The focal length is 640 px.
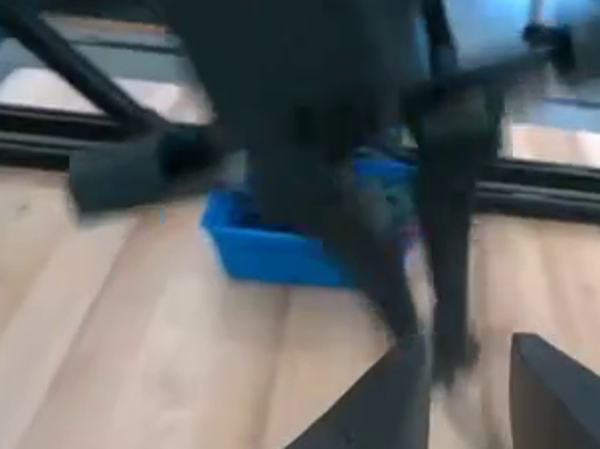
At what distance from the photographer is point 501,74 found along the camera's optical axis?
0.586 feet

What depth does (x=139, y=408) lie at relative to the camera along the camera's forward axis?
41.7cm

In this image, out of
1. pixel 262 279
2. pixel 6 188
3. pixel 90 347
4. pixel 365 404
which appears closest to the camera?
pixel 365 404

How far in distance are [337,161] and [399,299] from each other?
0.048 m

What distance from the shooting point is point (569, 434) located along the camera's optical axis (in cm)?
7.2

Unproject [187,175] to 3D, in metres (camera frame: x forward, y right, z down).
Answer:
(0.207, -0.033, -0.015)

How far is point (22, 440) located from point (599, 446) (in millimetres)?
400

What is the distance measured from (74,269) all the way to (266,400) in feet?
0.626

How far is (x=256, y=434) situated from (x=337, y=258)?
9.50 inches

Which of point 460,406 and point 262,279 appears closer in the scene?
point 460,406

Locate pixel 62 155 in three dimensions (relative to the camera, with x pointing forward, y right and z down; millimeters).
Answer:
(603, -201, -59)

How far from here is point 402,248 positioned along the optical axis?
203 millimetres

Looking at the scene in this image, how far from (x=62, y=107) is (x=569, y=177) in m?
0.510

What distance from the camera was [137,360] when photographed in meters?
0.447

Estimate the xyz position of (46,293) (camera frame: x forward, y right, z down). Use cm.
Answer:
(49.5, -17.8, 5.1)

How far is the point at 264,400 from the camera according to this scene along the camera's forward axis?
0.422 meters

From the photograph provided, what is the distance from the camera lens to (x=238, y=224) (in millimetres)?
512

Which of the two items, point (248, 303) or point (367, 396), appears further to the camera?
point (248, 303)

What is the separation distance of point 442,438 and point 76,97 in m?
0.515

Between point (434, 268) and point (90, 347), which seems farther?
point (90, 347)

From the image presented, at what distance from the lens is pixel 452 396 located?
1.386 ft

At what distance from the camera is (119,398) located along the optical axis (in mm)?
423

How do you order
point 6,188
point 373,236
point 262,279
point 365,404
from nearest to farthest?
point 365,404 → point 373,236 → point 262,279 → point 6,188
